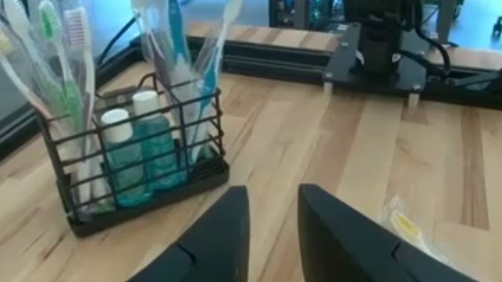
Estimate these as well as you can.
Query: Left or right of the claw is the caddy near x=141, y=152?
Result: left
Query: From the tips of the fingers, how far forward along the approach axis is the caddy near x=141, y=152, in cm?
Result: about 26.2 cm
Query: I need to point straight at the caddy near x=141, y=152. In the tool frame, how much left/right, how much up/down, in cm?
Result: left by 9.3 cm, then down by 10.9 cm
